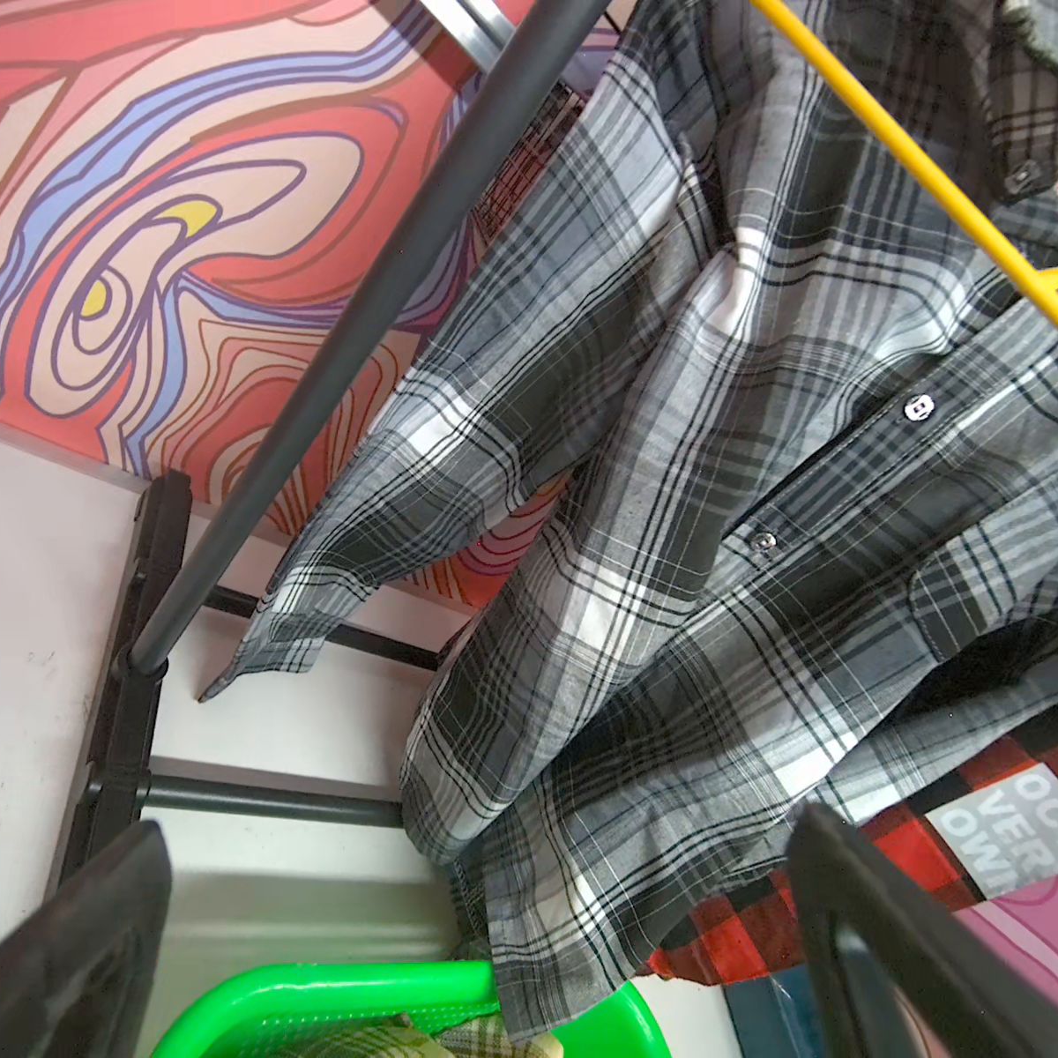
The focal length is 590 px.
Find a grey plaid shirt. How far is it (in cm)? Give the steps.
Pixel: (860, 545)
Edges: (421, 355), (1002, 731)
Size in pixels = √((1002 − 421)² + (731 − 355)²) = 692 px
Actual size ≈ 36.5 cm
Depth = focal length × actual size ÷ size in pixels = 590 × 36.5 ÷ 692 = 31.1 cm
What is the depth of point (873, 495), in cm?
31.6
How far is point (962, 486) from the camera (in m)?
0.30
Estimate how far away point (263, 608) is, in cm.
41.4
